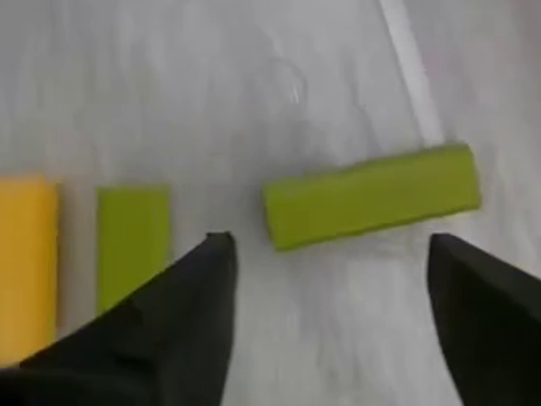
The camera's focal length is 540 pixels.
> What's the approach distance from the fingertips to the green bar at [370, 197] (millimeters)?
81 mm
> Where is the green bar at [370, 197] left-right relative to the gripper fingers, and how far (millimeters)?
21 mm right
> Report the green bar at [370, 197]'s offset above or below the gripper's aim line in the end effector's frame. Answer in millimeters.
24 mm down
